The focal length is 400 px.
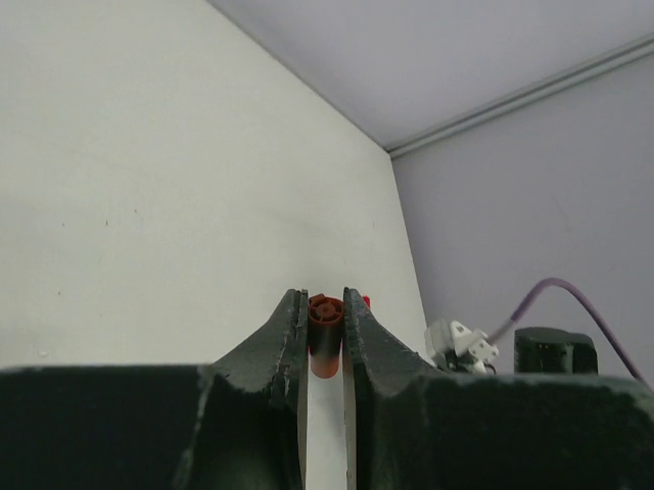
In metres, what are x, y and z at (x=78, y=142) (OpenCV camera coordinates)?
(-0.178, -0.076, 0.283)

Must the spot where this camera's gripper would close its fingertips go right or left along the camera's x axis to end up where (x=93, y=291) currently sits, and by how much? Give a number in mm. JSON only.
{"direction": "left", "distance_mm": 155}

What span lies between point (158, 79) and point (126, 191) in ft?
0.421

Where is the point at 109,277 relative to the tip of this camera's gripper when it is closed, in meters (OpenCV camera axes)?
(-0.151, 0.002, 0.127)

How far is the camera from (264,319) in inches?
15.68

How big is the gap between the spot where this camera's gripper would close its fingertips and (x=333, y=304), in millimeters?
21

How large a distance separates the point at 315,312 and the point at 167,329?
21.5 centimetres

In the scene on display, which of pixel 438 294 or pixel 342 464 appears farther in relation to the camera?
pixel 438 294

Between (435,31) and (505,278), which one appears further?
(505,278)

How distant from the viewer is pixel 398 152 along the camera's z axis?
906mm

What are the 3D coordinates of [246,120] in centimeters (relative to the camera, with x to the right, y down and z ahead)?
(-9.4, -14.9, 46.6)

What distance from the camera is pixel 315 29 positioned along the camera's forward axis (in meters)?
0.563

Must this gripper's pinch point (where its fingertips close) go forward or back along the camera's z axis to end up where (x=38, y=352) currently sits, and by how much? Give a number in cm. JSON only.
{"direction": "forward", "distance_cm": 7.8}

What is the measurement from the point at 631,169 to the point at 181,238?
74.6 centimetres

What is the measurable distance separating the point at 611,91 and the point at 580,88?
0.050m

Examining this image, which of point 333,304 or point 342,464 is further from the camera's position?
point 342,464

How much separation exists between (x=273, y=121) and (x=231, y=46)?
10.0cm

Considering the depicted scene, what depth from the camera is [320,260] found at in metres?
0.518

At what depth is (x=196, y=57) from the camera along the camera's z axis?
420 mm

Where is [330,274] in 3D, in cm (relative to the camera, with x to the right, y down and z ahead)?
(0.4, 3.3, 53.1)

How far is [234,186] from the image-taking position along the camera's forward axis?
0.416 m

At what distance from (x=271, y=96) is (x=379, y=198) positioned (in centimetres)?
31.1

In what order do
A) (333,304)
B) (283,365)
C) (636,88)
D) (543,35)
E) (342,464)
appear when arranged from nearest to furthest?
(283,365) < (333,304) < (342,464) < (543,35) < (636,88)

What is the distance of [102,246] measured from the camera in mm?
278

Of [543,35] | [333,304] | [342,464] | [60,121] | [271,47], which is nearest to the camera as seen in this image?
[333,304]

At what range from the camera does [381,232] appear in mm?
724

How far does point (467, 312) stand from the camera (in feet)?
2.590
